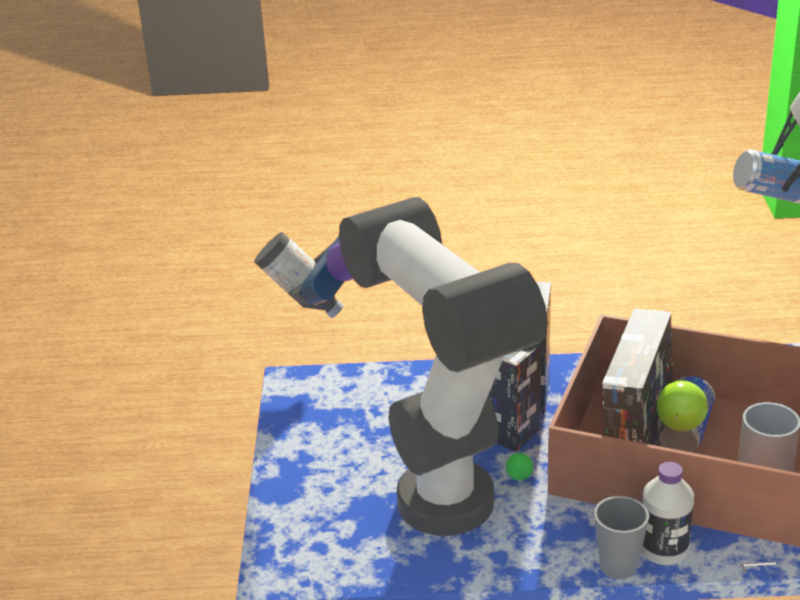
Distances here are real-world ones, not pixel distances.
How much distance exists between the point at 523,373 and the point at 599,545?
29.5 cm

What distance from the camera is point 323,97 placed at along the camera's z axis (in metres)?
4.988

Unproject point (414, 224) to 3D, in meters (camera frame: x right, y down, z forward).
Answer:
(0.020, -0.106, 1.891)

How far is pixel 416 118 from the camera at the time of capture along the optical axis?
15.736ft

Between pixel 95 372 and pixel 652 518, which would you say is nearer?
pixel 652 518

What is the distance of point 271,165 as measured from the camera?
4.535 meters

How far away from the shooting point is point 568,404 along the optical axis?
6.360 ft

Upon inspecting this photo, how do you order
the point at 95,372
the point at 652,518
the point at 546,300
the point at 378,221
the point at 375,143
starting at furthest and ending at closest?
1. the point at 375,143
2. the point at 95,372
3. the point at 546,300
4. the point at 378,221
5. the point at 652,518

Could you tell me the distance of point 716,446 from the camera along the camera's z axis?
199.2 cm

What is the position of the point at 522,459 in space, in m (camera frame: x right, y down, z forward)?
(0.176, 0.229, 1.932)

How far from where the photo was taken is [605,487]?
1.879 meters

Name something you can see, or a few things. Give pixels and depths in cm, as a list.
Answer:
- mug (769, 436): 184.1 cm

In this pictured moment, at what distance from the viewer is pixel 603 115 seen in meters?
4.747

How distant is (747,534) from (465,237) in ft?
7.575

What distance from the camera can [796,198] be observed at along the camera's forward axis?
2.144m

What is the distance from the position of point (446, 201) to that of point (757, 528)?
8.347 ft

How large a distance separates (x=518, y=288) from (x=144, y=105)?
3648mm

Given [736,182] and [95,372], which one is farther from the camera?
[95,372]
